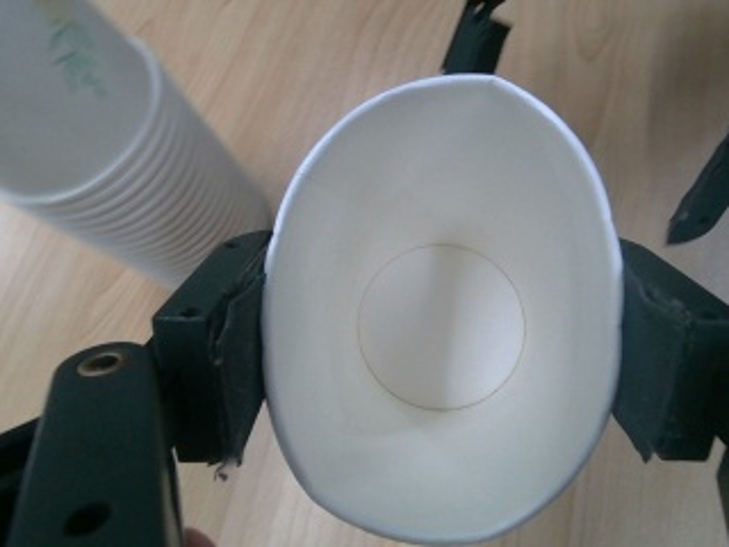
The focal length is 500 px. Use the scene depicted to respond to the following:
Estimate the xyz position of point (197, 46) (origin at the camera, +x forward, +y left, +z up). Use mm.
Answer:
(316, 104, 142)

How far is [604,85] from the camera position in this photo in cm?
25.0

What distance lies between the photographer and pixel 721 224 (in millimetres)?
214

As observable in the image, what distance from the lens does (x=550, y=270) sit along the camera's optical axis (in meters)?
0.110

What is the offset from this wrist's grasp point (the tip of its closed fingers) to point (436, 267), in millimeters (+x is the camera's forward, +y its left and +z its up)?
(31, -4, 4)

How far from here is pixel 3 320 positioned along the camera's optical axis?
0.903ft

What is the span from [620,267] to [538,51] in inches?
8.80

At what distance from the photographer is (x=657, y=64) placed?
0.813 feet

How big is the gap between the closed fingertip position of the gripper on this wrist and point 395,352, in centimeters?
3.7

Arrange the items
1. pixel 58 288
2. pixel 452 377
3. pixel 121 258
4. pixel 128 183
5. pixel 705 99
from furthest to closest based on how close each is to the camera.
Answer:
pixel 58 288
pixel 705 99
pixel 121 258
pixel 128 183
pixel 452 377

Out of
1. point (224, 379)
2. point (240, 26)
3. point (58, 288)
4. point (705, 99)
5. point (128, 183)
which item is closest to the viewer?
point (224, 379)

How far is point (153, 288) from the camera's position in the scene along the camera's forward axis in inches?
10.36

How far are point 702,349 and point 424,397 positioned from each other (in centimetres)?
8.0

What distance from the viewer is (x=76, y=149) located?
157mm

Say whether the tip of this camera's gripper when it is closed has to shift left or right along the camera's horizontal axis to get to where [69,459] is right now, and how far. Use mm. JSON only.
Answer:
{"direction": "left", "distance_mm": 50}

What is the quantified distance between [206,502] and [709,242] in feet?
0.829

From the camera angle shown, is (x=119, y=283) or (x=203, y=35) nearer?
(x=119, y=283)

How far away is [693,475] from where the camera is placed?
7.25 inches

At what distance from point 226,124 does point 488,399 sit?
0.755 feet

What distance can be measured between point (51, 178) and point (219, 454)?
0.410 ft

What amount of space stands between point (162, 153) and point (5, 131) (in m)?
0.046

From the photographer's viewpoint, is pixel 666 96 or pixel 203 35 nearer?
pixel 666 96

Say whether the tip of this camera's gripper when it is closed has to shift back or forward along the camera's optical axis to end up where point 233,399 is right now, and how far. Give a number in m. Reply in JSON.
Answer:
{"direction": "back", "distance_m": 0.032}

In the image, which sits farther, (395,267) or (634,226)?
(634,226)

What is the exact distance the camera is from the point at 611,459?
192 mm

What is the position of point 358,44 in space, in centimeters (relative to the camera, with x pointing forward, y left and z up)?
(29.2, 0.3, 13.5)

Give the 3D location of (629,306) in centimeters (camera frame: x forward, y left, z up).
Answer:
(8.2, -4.5, -0.6)
